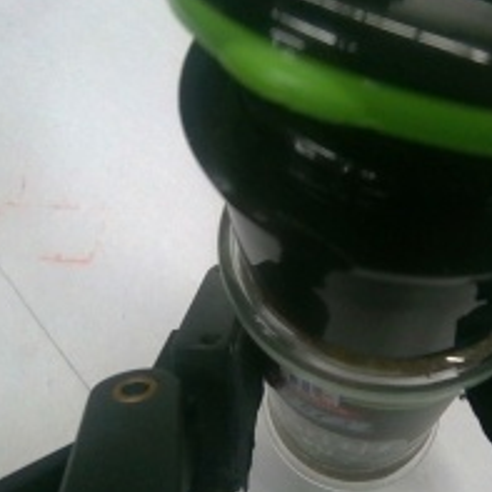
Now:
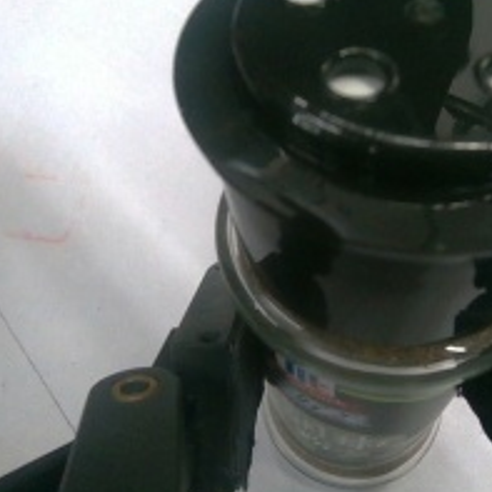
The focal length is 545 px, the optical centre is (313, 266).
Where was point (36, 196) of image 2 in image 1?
[63, 223]
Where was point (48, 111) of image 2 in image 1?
[68, 148]
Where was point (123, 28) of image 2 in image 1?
[128, 71]
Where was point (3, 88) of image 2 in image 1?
[28, 131]
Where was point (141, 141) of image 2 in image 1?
[150, 170]
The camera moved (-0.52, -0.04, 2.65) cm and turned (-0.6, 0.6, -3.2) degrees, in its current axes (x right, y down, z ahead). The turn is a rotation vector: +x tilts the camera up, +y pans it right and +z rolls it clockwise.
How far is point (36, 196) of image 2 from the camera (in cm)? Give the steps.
Match in image 1: (63, 223)
Lens distortion: small
Corrected for the turn = (63, 223) rotated by (0.6, -0.6, 3.2) degrees = (59, 203)
Disparity in x = 59 - 36 = 23 px
Pixels from centre = 59 - 313 = -254 px
Depth = (focal length · move right - pixels from centre · move ahead) / disparity = (545 · (-0.52) - (-254) · 2.65) / 23 = (-283.4 - (-673.1)) / 23 = 389.7 / 23 = 16.9 cm
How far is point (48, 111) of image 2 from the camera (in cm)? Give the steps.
Match in image 1: (68, 148)
Lens distortion: small
Corrected for the turn = (68, 148) rotated by (0.6, -0.6, 3.2) degrees = (68, 128)
Disparity in x = 68 - 48 = 20 px
Pixels from centre = 68 - 313 = -245 px
Depth = (focal length · move right - pixels from centre · move ahead) / disparity = (545 · (-0.52) - (-245) · 2.65) / 20 = (-283.4 - (-649.25)) / 20 = 365.85 / 20 = 18.3 cm
